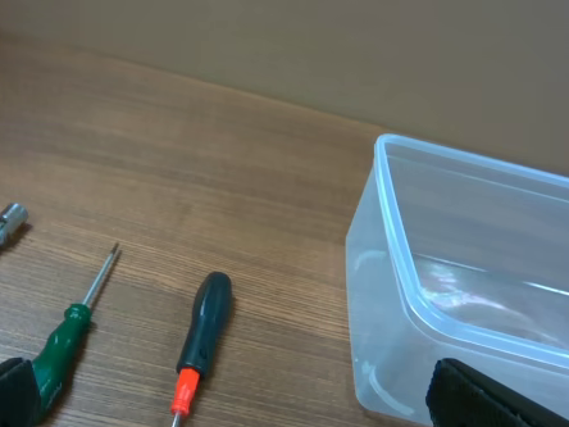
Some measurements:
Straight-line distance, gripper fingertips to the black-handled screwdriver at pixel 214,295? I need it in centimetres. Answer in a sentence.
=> The gap from the gripper tips to the black-handled screwdriver at pixel 214,295 is around 17.5cm.
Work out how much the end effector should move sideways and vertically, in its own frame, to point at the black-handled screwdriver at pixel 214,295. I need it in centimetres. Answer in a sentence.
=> In the end effector's frame, pointing the fingers straight at the black-handled screwdriver at pixel 214,295 calls for a shift of 1.4cm left and 8.3cm down.
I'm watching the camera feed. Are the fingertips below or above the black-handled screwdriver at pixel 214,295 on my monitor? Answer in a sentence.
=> In the image, the fingertips are below the black-handled screwdriver at pixel 214,295.
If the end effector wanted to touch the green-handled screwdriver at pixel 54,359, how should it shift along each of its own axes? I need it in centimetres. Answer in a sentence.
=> Measured from the fingertips in the tool frame, the green-handled screwdriver at pixel 54,359 lies 9.6cm left, 8.6cm down and 9.7cm forward.
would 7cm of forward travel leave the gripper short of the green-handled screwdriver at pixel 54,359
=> yep
